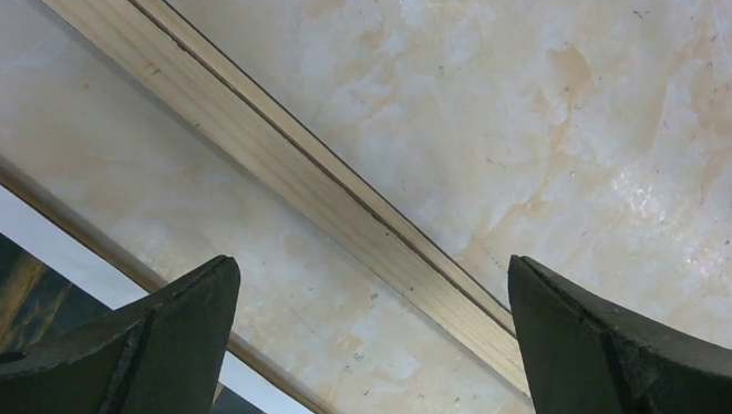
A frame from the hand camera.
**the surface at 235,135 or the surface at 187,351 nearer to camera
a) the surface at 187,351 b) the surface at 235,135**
a

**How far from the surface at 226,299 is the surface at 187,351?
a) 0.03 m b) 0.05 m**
a

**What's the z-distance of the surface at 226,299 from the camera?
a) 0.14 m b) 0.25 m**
a

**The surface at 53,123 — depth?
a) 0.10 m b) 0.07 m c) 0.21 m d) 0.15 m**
d

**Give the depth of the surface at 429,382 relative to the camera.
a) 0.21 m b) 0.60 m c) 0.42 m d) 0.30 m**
a

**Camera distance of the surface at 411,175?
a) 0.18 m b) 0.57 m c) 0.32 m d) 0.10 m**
a

